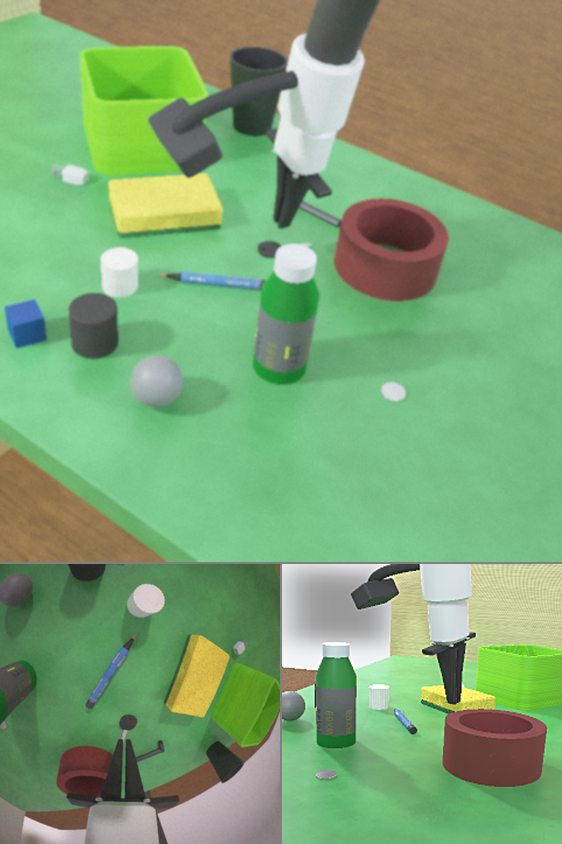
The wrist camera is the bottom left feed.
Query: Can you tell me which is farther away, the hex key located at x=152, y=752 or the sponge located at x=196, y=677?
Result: the hex key
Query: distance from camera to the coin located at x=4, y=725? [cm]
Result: 13.4 cm
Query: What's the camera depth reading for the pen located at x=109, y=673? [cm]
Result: 14.5 cm
